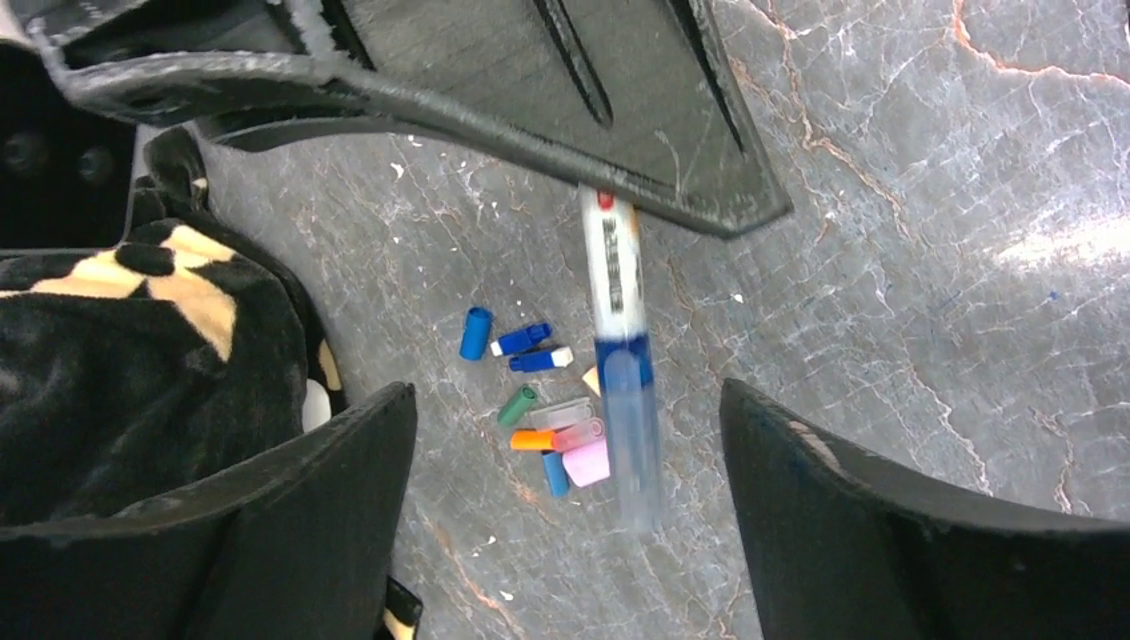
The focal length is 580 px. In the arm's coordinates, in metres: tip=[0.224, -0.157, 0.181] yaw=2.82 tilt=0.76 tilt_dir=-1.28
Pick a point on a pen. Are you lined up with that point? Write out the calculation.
Pen: pixel (625, 372)
Spot straight below the gripper: (730, 273)
Gap right in the image: about 0.024 m, ignoring height (the point only appears left of the landing spot because of the viewpoint)
Gap up in the image: about 0.016 m, ignoring height (the point only appears below the landing spot because of the viewpoint)
Image right, in the arm's axes = (cos(yaw), sin(yaw)) = (cos(2.82), sin(2.82)) = (-0.949, 0.316)
Image up, in the arm's axes = (-sin(yaw), cos(yaw)) = (-0.316, -0.949)
Move = gap right * image right + gap up * image up = 0.024 * (-0.949, 0.316) + 0.016 * (-0.316, -0.949) = (-0.028, -0.008) m
Goal = tip + move = (0.224, -0.157) + (-0.028, -0.008) = (0.196, -0.165) m
Distance to move = sqrt((-0.028)^2 + (-0.008)^2) = 0.029 m
Lined up (within 0.02 m)? 0.029 >= 0.02, so no
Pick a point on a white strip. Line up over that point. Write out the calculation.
White strip: pixel (609, 226)
Spot straight below the gripper: (730, 273)
Gap right in the image: about 0.018 m, ignoring height (the point only appears left of the landing spot because of the viewpoint)
Gap up in the image: about 0.046 m
Image right, in the arm's axes = (cos(yaw), sin(yaw)) = (cos(2.82), sin(2.82)) = (-0.949, 0.316)
Image up, in the arm's axes = (-sin(yaw), cos(yaw)) = (-0.316, -0.949)
Move = gap right * image right + gap up * image up = 0.018 * (-0.949, 0.316) + 0.046 * (-0.316, -0.949) = (-0.032, -0.038) m
Goal = tip + move = (0.224, -0.157) + (-0.032, -0.038) = (0.192, -0.195) m
Distance to move = sqrt((-0.032)^2 + (-0.038)^2) = 0.050 m
Lined up before the move (within 0.02 m)? 0.050 >= 0.02, so no
